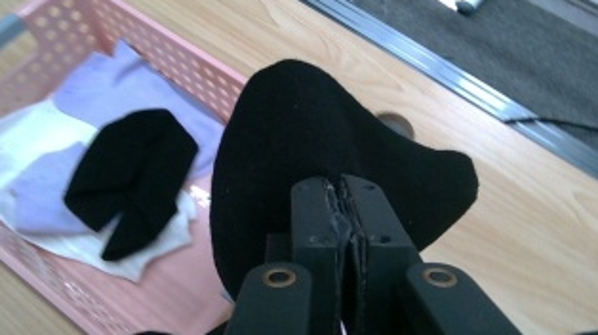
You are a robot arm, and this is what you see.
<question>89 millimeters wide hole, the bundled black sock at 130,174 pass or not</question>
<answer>nope</answer>
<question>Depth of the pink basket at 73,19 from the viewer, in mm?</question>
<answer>I'd estimate 383 millimeters.</answer>
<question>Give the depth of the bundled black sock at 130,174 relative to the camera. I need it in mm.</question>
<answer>351 millimeters from the camera.</answer>
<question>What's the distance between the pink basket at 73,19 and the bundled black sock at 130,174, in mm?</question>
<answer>Close to 163 millimeters.</answer>
